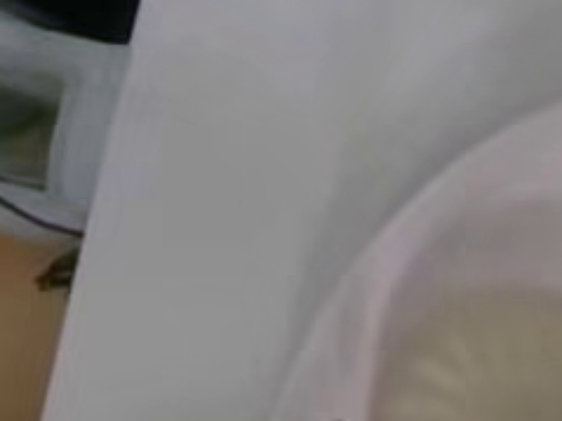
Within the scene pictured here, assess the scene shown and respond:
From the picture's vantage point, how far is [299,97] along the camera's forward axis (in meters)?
0.286

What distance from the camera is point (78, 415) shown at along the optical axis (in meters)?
0.291

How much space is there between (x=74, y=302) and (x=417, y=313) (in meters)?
0.124

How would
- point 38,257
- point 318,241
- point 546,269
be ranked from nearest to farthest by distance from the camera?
point 546,269, point 318,241, point 38,257

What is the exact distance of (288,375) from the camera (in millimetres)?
271

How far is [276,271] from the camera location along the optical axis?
278mm

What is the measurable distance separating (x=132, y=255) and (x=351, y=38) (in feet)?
0.355

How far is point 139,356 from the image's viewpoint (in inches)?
11.34

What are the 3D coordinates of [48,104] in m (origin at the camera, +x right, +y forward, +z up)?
(-0.261, 1.012, 0.121)

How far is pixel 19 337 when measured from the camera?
1.171 meters

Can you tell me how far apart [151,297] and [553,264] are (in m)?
0.140

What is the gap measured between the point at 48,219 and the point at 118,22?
0.729ft

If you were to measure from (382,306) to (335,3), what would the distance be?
11.3 cm

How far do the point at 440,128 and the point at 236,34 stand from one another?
81 millimetres

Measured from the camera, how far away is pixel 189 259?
0.287 m

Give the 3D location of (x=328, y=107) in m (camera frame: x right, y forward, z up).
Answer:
(0.018, 0.283, 0.036)

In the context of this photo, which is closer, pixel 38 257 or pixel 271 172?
pixel 271 172

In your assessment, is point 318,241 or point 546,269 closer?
point 546,269

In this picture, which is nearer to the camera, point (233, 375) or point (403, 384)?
point (403, 384)

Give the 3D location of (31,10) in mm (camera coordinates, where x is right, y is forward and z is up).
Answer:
(-237, 870, 196)

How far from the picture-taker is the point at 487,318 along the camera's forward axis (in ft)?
0.798

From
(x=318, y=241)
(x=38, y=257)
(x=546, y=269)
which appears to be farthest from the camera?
(x=38, y=257)

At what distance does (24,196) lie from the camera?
924mm
